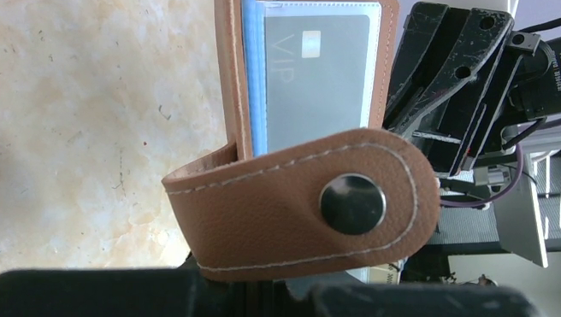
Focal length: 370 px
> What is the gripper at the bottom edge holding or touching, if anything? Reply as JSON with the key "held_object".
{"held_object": "brown leather card holder"}
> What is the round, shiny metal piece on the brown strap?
A snap button
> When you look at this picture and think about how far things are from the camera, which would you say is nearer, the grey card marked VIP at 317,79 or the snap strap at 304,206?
snap strap
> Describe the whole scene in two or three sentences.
A brown leather card holder with light stitching is seen up close, with its strap folded across the front and a grey card visible in a clear sleeve. Behind it is a mottled cream surface on the left, while black mechanical equipment and cables fill the right side. Dark gripper parts show along the bottom edge.
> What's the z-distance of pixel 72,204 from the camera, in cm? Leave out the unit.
21.6
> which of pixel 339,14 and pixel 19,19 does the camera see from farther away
pixel 19,19
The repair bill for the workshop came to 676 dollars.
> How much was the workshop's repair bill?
The repair bill was 676 dollars.
